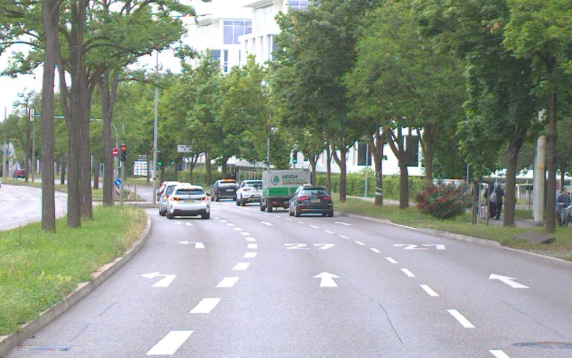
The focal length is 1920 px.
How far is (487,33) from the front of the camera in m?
52.8

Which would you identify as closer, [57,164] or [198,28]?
[57,164]

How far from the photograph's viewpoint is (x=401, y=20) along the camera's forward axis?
257 ft

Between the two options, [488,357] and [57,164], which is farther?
[57,164]

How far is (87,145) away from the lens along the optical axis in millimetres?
53955

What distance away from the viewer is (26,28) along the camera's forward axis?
61.1 metres

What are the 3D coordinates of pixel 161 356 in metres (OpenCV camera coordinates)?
(-1.15, 1.62, 17.59)

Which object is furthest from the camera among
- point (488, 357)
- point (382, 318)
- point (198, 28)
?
point (198, 28)

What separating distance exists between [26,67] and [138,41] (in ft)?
43.1

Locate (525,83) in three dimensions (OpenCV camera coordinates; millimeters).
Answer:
(7394, -2904, 59425)

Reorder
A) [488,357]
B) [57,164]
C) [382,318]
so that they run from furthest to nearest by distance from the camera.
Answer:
1. [57,164]
2. [382,318]
3. [488,357]

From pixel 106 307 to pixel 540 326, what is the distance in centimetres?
607

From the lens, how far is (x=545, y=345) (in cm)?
1925

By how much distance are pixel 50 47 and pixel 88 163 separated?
3.52m

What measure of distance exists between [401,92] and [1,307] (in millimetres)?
57862

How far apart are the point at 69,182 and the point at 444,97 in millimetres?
31996

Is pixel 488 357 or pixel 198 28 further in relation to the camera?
pixel 198 28

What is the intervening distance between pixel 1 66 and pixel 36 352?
45.9 m

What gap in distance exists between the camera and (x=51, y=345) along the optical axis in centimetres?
1888

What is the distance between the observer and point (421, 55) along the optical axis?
77355 millimetres

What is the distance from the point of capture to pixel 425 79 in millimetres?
74915

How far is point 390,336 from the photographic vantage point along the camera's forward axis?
2018 centimetres

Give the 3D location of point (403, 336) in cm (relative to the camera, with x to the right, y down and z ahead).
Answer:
(124, 164, 2017)
